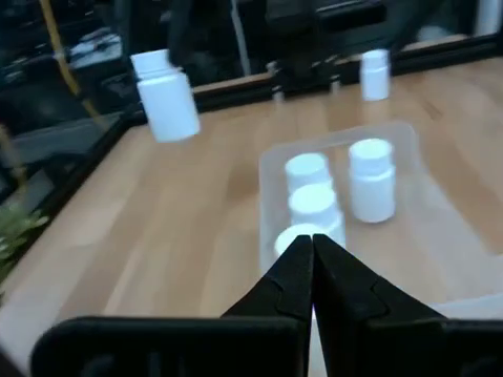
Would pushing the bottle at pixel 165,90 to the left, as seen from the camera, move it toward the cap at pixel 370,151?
No.
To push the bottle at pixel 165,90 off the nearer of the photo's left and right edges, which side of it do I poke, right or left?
Right.
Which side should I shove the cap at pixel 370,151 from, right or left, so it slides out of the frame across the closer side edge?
Left.
